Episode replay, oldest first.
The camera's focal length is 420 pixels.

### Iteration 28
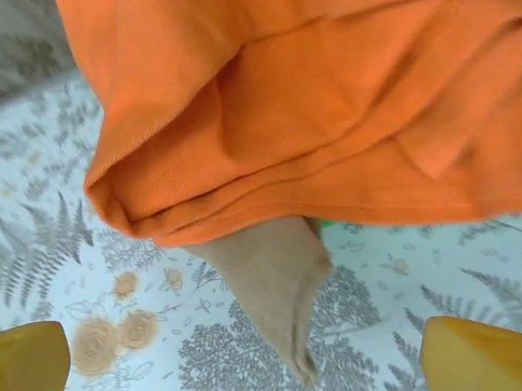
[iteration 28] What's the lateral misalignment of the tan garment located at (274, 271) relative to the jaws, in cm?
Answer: right by 1.7 cm

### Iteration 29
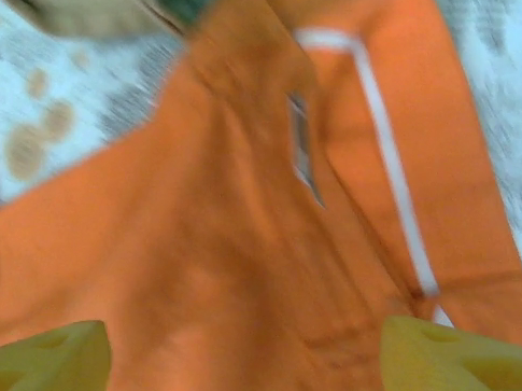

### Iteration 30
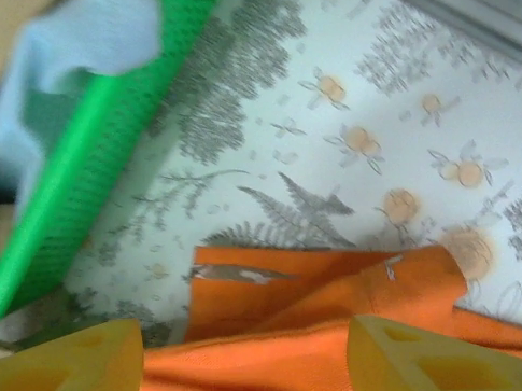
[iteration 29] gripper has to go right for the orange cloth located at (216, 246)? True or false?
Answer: false
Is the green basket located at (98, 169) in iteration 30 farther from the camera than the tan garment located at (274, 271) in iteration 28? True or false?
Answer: true
